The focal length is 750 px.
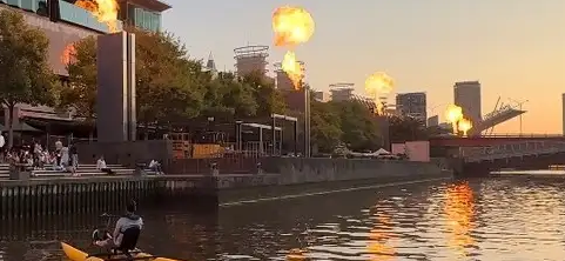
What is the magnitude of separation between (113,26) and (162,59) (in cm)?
494

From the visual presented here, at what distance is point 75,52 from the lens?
67.0 m

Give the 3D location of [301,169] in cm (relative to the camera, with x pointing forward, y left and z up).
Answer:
(6053, -137, -312)

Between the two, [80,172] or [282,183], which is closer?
[80,172]

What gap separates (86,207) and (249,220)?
8869 millimetres

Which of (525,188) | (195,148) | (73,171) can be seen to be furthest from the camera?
(525,188)

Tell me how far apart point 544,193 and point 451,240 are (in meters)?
42.0

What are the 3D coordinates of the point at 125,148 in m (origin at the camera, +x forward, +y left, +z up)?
(49.14, 10.51, -1.22)

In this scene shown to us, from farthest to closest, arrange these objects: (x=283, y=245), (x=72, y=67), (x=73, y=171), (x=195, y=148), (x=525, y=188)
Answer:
1. (x=525, y=188)
2. (x=72, y=67)
3. (x=195, y=148)
4. (x=73, y=171)
5. (x=283, y=245)

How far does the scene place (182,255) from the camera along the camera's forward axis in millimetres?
24296

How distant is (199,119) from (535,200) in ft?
88.5

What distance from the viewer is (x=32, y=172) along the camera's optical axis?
38321 mm

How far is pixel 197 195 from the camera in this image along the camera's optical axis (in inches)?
1723

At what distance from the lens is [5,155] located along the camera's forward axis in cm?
4904

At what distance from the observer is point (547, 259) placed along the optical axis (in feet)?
81.7

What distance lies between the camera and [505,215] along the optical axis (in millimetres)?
43335

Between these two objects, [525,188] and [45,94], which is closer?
[45,94]

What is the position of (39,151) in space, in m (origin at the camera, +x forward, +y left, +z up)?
(43.84, 14.69, -1.26)

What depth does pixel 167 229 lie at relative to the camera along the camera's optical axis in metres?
33.0

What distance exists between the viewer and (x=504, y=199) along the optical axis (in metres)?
59.9

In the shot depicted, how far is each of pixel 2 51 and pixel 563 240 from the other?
107ft

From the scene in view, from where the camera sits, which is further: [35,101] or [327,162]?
[327,162]

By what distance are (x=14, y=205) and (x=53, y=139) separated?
3052 cm
